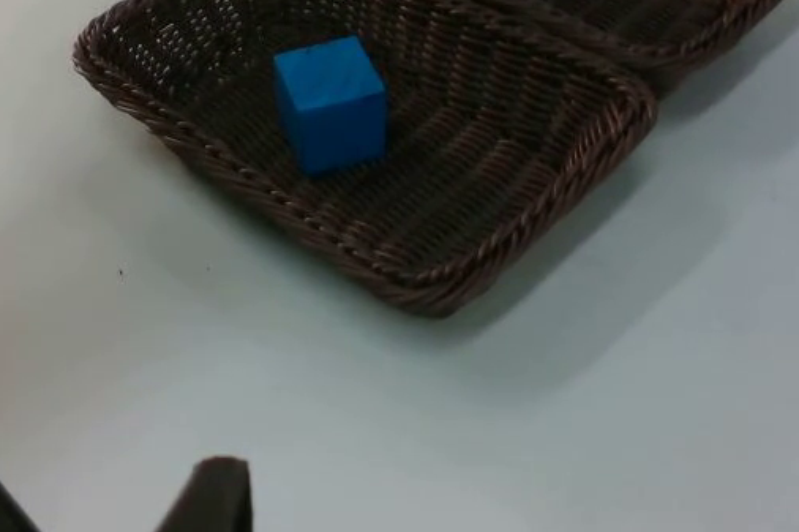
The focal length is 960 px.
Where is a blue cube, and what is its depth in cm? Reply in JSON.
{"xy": [329, 101], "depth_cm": 50.7}
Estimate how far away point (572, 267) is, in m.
0.502
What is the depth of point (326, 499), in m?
0.425
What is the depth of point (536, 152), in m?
0.541
